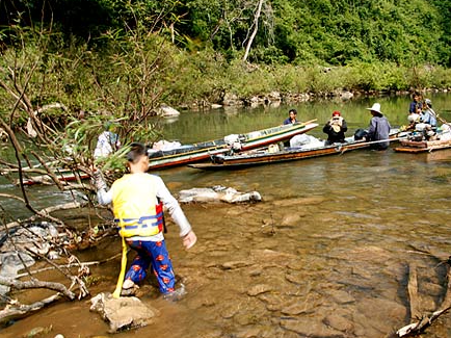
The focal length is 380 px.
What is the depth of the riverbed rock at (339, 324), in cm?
387.9
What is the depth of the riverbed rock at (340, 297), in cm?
435.5
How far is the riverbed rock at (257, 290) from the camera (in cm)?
455.3
